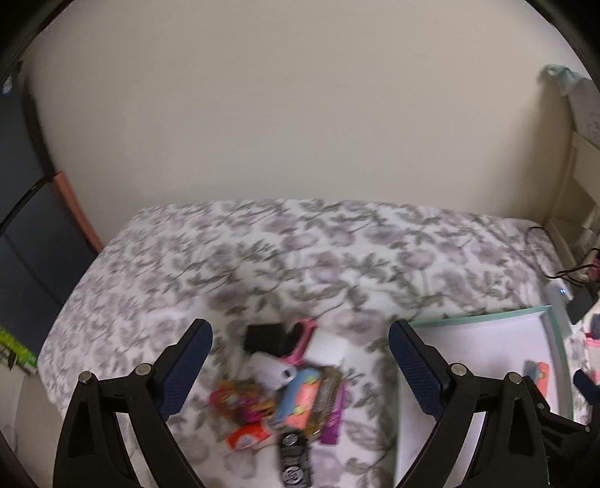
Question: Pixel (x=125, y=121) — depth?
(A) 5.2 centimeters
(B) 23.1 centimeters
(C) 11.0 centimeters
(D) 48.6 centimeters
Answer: (D)

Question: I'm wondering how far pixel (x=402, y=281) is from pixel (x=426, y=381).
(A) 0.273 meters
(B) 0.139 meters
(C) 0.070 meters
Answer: (A)

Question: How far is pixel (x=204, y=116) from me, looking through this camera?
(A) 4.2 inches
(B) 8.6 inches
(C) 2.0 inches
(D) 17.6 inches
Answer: (D)

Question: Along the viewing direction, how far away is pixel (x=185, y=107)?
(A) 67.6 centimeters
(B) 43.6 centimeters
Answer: (B)

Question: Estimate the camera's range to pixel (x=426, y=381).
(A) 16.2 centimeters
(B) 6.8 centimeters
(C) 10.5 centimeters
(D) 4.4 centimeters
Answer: (B)

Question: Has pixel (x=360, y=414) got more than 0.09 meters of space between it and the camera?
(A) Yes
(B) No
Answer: (A)

